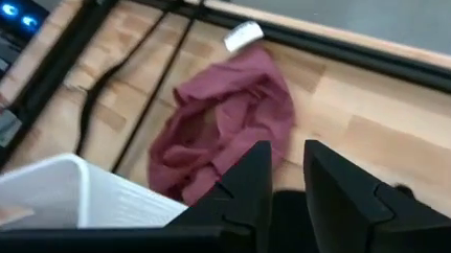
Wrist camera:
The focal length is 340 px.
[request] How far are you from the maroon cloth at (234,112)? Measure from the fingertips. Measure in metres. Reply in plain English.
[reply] Measured from the fingertips, the maroon cloth at (234,112) is 0.296 meters away.
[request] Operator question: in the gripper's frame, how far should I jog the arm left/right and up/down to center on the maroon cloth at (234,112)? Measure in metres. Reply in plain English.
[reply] The in-plane displacement from the gripper axis to the maroon cloth at (234,112) amounts to 0.043 meters to the left and 0.097 meters down.
